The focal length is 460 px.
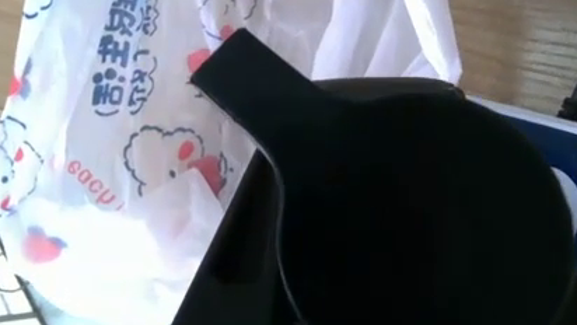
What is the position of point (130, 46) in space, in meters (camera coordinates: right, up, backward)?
(-0.116, 0.086, -0.350)

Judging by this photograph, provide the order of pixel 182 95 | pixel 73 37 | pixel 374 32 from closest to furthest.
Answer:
pixel 374 32 → pixel 73 37 → pixel 182 95

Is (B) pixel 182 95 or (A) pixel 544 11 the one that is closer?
(A) pixel 544 11

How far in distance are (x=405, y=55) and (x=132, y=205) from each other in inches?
10.61

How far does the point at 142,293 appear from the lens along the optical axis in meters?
0.34

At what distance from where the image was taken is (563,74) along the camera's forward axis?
19.5cm

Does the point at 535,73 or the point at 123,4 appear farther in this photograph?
the point at 123,4

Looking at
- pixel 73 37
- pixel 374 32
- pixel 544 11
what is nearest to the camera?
pixel 544 11

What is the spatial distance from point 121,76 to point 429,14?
0.25 m

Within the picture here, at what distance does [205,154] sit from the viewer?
0.38 m

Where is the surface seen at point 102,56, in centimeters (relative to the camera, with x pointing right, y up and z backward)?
(-13.0, 7.5, -33.3)

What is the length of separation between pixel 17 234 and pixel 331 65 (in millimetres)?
255

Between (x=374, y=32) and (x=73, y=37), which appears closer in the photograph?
(x=374, y=32)

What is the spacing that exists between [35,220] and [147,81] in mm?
134

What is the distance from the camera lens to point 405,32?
9.05 inches

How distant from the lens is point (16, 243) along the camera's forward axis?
0.34 m

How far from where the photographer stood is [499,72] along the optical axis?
21.6cm

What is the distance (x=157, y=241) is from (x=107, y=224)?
1.98 inches

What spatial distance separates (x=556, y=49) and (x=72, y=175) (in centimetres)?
33.5

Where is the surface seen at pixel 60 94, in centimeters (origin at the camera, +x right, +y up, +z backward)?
(-15.3, 4.6, -32.0)

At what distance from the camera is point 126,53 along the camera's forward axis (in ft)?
1.15

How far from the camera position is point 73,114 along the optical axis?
33.8 centimetres

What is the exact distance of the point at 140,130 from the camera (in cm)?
39.5
